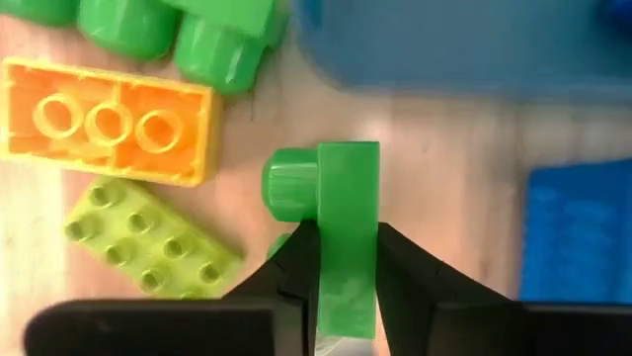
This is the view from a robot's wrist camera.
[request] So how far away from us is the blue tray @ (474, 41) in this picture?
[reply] The depth is 12.0 cm.
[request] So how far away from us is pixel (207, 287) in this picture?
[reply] The depth is 12.1 cm.
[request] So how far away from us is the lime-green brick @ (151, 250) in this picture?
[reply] The depth is 11.8 cm.
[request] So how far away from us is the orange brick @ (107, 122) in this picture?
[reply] The depth is 10.2 cm.
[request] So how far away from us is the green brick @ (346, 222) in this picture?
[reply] The depth is 9.8 cm.
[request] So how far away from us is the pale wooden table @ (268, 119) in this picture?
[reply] The depth is 12.3 cm.
